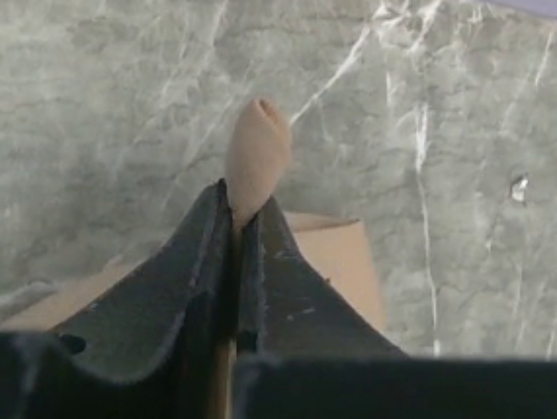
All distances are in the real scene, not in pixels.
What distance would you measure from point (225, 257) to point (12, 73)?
0.218 meters

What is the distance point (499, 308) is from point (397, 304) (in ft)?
0.183

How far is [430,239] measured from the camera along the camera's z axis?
36.3cm

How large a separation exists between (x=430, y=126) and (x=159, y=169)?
132mm

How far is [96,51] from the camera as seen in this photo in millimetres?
308

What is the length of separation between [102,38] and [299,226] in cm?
11.6

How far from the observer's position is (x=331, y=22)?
345mm

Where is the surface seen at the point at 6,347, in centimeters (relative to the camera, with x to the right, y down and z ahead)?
(-1.2, 0.6, 3.4)

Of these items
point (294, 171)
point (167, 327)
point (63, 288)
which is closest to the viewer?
point (167, 327)

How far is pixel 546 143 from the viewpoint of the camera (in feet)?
1.269

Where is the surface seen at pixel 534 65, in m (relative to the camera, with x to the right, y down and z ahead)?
(0.131, -0.073, 0.385)

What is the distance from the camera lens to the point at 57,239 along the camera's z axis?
0.999 ft

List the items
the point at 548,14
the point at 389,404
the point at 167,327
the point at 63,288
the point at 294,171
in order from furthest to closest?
1. the point at 548,14
2. the point at 294,171
3. the point at 63,288
4. the point at 167,327
5. the point at 389,404

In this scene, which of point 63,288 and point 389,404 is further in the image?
point 63,288

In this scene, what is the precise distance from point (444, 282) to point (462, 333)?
26 millimetres

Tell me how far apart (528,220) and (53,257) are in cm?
22.7

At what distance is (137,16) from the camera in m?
0.314

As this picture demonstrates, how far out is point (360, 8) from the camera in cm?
35.0

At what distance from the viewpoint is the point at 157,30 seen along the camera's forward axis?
317 mm

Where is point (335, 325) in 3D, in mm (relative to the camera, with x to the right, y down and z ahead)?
(6, 12, 85)

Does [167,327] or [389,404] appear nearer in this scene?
[389,404]

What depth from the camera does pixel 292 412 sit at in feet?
0.106

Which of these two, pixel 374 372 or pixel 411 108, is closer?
pixel 374 372
